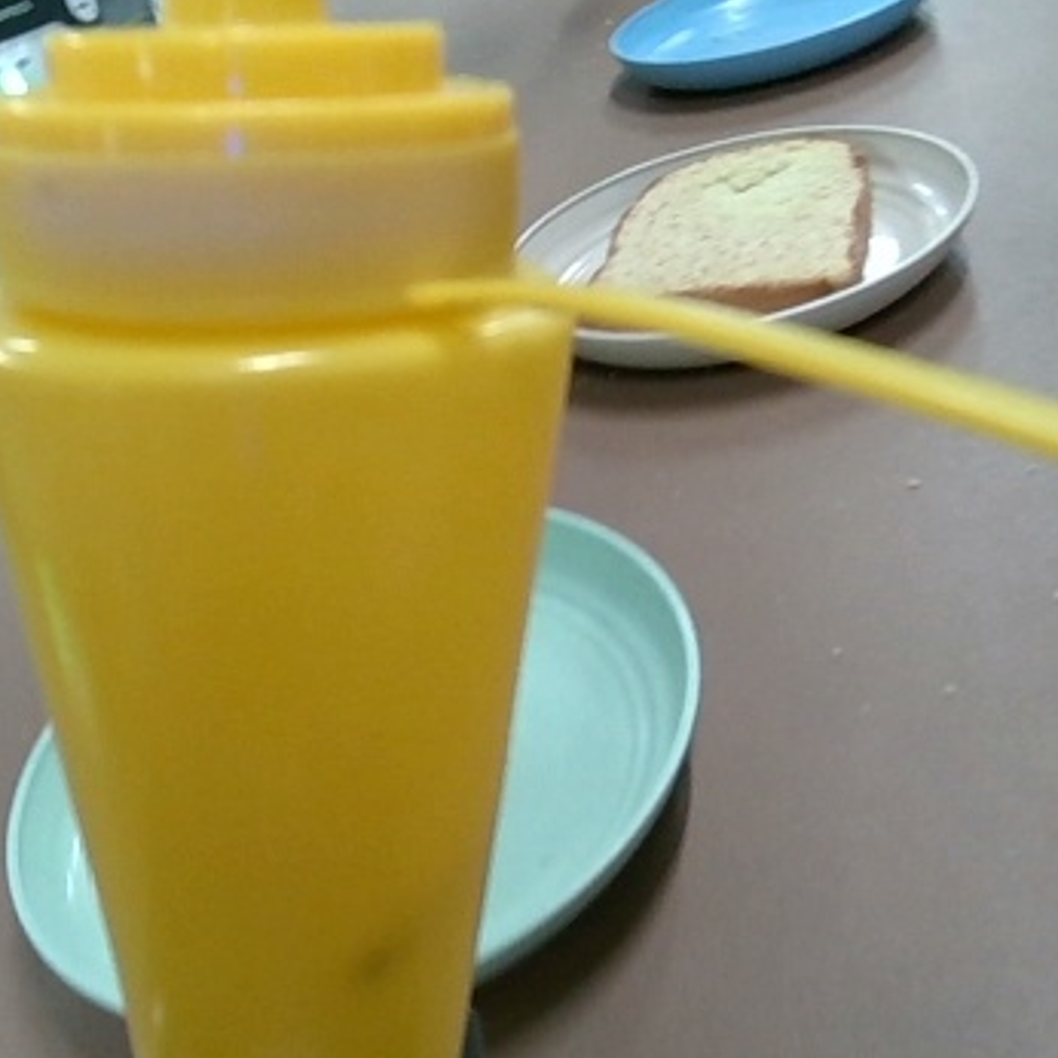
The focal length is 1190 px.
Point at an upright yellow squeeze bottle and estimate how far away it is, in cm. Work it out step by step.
Location: (255, 677)
Opposite edges: (46, 699), (533, 580)
Size in the image = √((533 − 46)² + (699 − 580)²) = 501 px
Real size ≈ 3.4 cm
Distance = focal length × real size / size in the image = 1190 × 3.4 / 501 = 8.1 cm
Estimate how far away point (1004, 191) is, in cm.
50.8
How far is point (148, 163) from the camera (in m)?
0.062
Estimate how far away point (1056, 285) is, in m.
0.438
